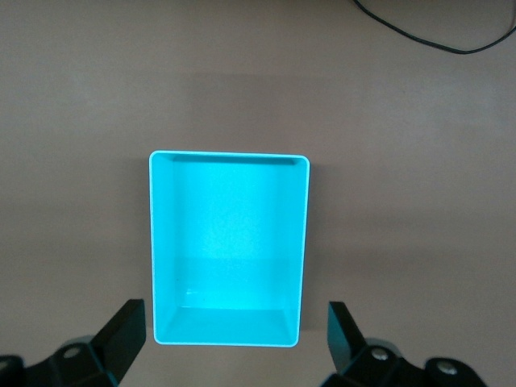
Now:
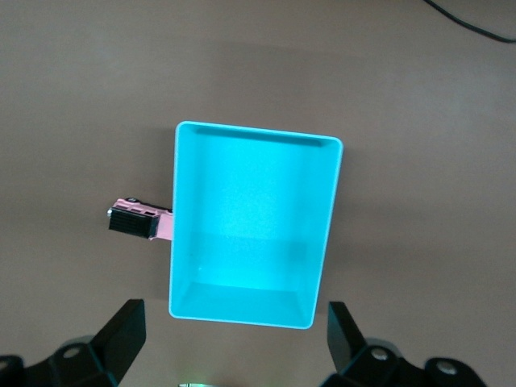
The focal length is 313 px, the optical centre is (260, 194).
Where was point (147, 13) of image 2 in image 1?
[118, 52]
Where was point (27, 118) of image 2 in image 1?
[10, 158]
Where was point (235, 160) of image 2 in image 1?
[212, 183]
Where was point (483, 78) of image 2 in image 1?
[444, 88]
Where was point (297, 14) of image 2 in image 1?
[259, 43]
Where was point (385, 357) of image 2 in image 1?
on the gripper
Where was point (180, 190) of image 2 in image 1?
[157, 217]
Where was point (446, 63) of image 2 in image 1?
[407, 76]
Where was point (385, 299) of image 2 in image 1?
[374, 311]
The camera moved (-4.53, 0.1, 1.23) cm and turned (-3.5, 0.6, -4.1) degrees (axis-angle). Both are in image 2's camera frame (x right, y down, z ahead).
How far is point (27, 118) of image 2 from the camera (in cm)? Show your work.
Same point in image 1: (10, 158)
Lens distortion: small
Without the rotation = (10, 158) rotated by (3.5, -0.6, 4.1) degrees = (6, 120)
Shift in x = 6 − 27 = -21 px
Pixels from centre = 6 − 260 = -254 px
Depth = (focal length × move right − pixels from centre × move ahead) / shift = (313 × (-4.53) − (-254) × 1.23) / (-21) = (-1417.89 − (-312.42)) / (-21) = -1105.47 / (-21) = 52.6 cm
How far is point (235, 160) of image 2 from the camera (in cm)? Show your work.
Same point in image 1: (212, 183)
Lens distortion: small
Without the rotation = (212, 183) rotated by (3.5, -0.6, 4.1) degrees = (210, 160)
Shift in x = 210 − 235 = -25 px
Pixels from centre = 210 − 260 = -50 px
Depth = (focal length × move right − pixels from centre × move ahead) / shift = (313 × (-4.53) − (-50) × 1.23) / (-25) = (-1417.89 − (-61.5)) / (-25) = -1356.39 / (-25) = 54.3 cm
